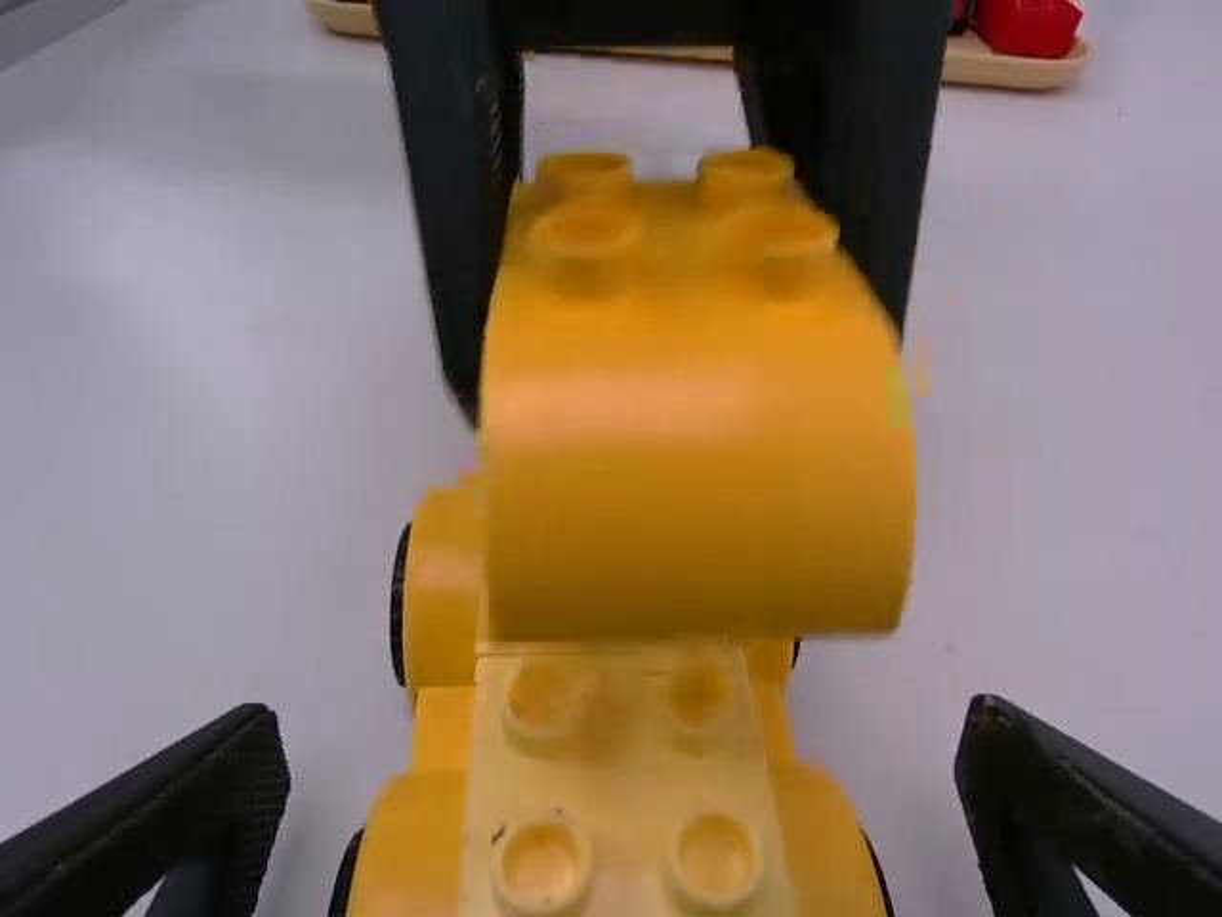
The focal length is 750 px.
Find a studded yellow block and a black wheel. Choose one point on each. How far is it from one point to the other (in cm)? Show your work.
Studded yellow block: pixel (697, 438), depth ≈ 5.3 cm
Black wheel: pixel (405, 539), depth ≈ 11.2 cm
Difference in the image plane ≈ 3.9 cm
Depth difference = 11.2 - 5.3 = 5.9 cm
Total distance = √(difference in the image plane² + depth difference²) = √(3.9² + 5.9²) = 7.1 cm
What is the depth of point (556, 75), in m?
0.330
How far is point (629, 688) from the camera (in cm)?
8.3
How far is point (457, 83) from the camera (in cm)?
6.3
